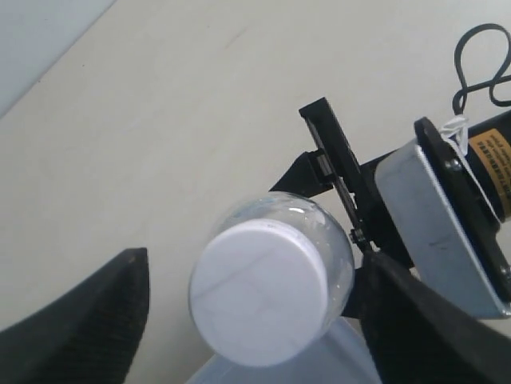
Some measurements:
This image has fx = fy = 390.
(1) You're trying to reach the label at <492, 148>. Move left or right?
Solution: right
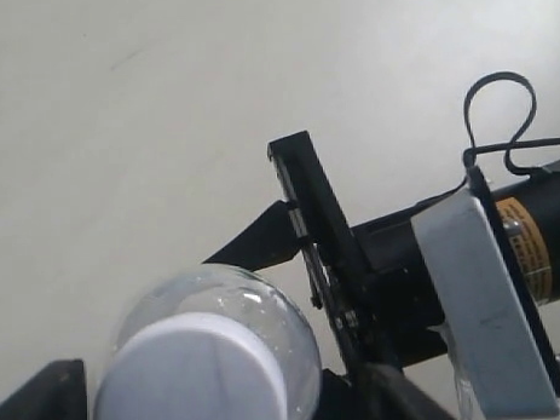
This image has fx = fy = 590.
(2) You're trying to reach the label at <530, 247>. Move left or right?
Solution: right
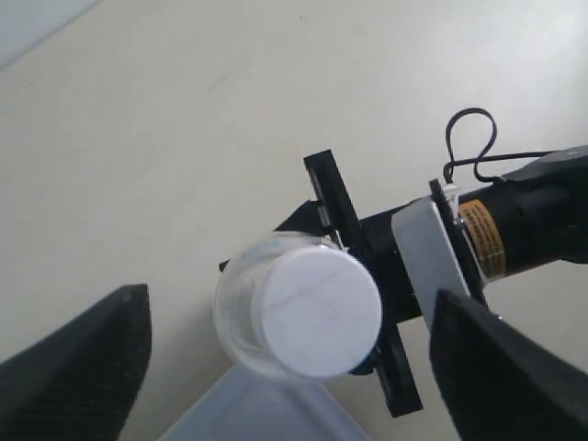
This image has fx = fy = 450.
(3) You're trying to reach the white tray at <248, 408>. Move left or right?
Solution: left
